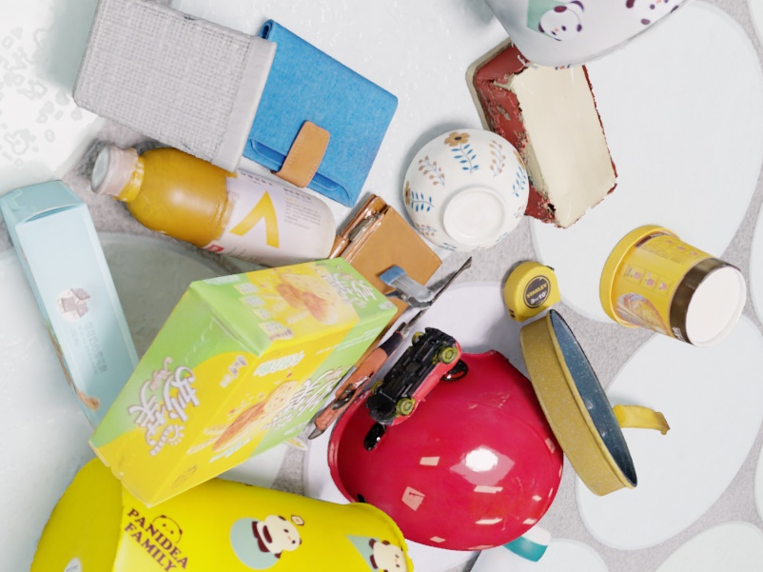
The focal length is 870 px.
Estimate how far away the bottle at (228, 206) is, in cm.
67.3
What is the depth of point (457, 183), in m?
0.741
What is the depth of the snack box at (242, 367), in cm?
66.0
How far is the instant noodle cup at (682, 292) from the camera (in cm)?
95.6
